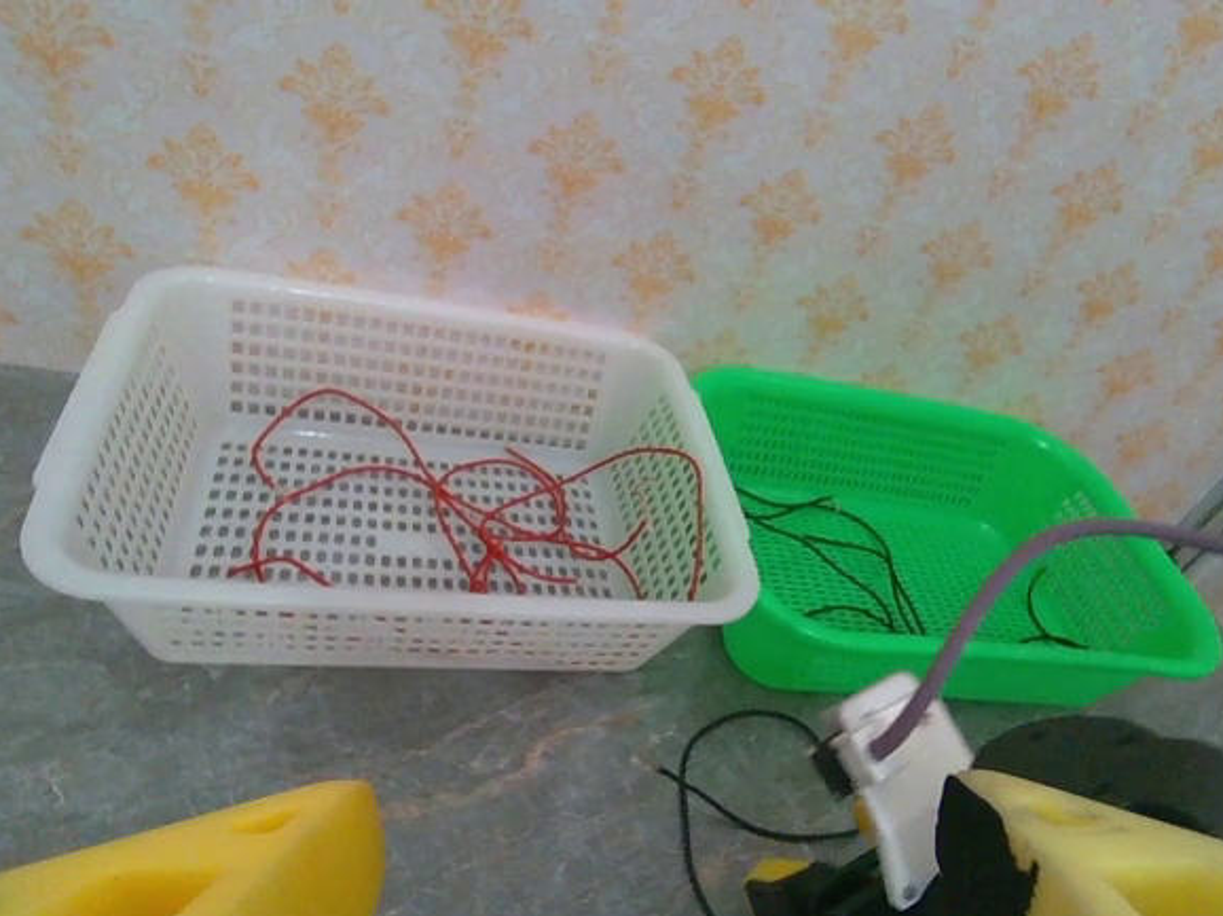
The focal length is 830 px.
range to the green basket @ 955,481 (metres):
0.730
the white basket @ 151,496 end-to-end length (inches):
13.9
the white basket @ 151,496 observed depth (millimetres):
459
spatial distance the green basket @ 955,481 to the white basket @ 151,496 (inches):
24.0
